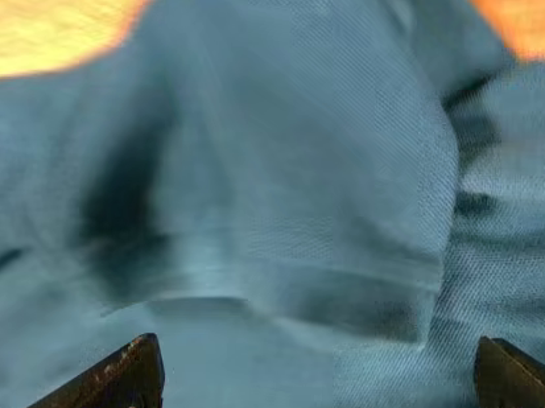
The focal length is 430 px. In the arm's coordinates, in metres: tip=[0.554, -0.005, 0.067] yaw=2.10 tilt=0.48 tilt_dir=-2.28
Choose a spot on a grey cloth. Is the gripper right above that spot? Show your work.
Grey cloth: pixel (222, 176)
Going straight down, the gripper lands at: (360, 295)
Error right in the picture ≈ -0.057 m
Error up in the picture ≈ 0.046 m
Picture right, in the arm's axes = (cos(yaw), sin(yaw)) = (cos(2.10), sin(2.10)) = (-0.505, 0.863)
Picture up, in the arm's axes = (-sin(yaw), cos(yaw)) = (-0.863, -0.505)
Move = error right × picture right + error up × picture up = -0.057 × (-0.505, 0.863) + 0.046 × (-0.863, -0.505) = (-0.011, -0.072) m
Goal = tip + move = (0.554, -0.005) + (-0.011, -0.072) = (0.543, -0.077) m
Length of the move = √((-0.011)² + (-0.072)²) = 0.073 m
Lined up (within 0.02 m)? 0.073 ≥ 0.02, so no
